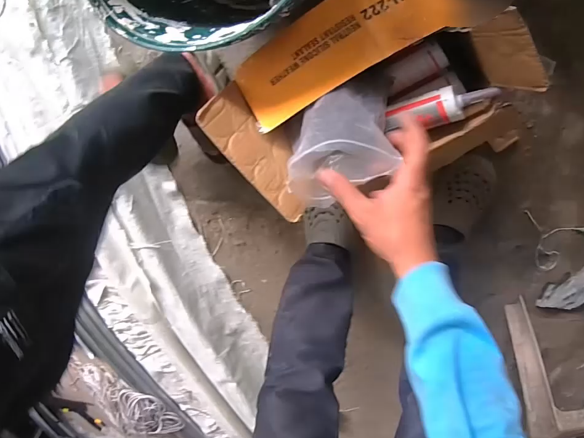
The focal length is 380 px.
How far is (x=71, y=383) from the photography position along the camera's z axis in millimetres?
1800

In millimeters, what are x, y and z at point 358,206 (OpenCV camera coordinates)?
(67, -13, 378)

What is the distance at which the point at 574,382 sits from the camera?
0.957 m

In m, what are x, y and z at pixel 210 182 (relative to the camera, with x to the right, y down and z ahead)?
(-0.193, -0.088, 0.890)

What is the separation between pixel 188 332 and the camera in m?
1.122

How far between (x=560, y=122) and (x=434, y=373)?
0.614m

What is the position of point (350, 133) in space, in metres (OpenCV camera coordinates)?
(0.060, -0.091, 0.390)

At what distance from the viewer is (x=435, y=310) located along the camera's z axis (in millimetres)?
327

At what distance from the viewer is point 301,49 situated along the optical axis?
0.438m

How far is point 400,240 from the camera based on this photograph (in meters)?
0.362

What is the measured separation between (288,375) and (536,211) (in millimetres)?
632

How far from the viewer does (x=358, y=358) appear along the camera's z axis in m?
1.347

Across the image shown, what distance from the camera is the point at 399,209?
36.9 centimetres

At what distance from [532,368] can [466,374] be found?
596 mm

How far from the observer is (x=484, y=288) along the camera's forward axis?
866 mm

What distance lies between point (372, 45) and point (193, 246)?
754 millimetres
